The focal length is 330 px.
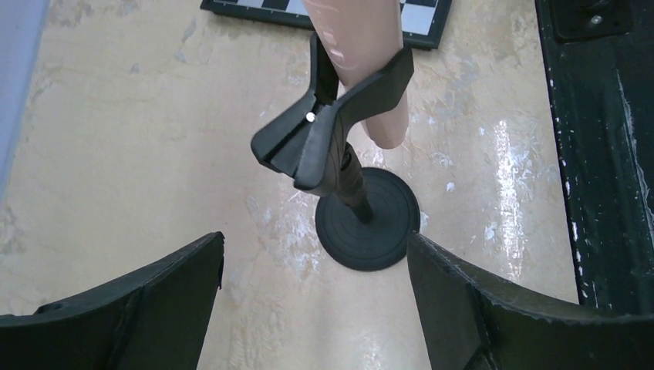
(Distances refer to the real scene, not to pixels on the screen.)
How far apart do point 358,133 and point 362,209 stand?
10.6cm

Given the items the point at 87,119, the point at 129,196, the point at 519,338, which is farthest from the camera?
the point at 87,119

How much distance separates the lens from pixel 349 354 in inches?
13.00

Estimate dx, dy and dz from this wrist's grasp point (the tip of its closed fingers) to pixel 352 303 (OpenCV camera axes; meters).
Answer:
(0.029, 0.095, 0.193)

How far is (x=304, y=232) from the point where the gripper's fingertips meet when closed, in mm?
221

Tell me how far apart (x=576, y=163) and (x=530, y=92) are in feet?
0.288

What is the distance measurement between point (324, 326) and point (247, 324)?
0.085 meters

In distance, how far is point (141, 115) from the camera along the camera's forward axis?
17.51 inches

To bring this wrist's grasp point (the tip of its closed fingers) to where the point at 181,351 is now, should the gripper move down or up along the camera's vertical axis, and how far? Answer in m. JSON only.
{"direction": "down", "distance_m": 0.029}

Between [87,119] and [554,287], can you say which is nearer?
[554,287]

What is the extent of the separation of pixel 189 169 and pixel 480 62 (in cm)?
36.9

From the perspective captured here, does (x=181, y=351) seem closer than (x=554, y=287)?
Yes

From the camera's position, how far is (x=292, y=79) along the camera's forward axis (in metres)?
0.414

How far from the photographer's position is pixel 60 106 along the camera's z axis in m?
0.475

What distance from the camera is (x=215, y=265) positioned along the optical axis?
0.138 metres

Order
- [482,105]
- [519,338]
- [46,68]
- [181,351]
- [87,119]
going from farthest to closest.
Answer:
[46,68] → [87,119] → [482,105] → [181,351] → [519,338]

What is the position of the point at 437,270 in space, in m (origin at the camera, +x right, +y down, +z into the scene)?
(0.035, 0.027, 0.108)

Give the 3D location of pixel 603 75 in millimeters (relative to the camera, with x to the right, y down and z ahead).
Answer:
(282, -117, 340)

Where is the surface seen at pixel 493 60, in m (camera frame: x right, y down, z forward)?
(0.182, -0.144, 0.372)

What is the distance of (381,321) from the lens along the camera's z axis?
332mm

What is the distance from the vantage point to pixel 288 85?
1.354 ft

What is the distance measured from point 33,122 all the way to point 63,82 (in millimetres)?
72

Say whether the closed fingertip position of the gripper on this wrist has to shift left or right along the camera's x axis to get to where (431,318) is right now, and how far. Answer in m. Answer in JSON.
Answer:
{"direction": "right", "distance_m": 0.043}

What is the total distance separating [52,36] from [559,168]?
722mm

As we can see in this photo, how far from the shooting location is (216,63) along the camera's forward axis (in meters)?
0.441

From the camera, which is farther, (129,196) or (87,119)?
(87,119)

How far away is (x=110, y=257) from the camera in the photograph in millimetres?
404
